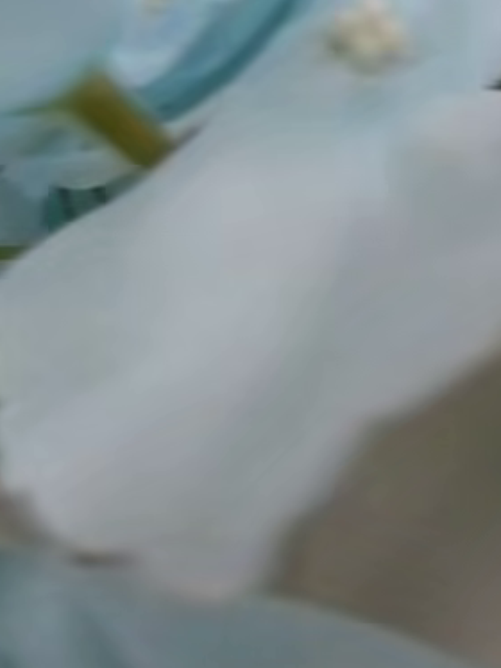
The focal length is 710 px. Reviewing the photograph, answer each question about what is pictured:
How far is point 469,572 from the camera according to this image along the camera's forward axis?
132mm

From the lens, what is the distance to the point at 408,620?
5.15 inches

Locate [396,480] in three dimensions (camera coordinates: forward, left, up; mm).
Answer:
(135, -28, -28)

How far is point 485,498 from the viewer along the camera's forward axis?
0.440 ft

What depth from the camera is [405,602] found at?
131mm

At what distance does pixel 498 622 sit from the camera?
0.130 m

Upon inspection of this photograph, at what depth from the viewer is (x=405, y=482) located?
13.5 cm

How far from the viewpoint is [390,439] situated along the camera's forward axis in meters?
0.137

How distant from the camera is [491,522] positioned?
0.133 meters

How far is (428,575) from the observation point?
132 mm
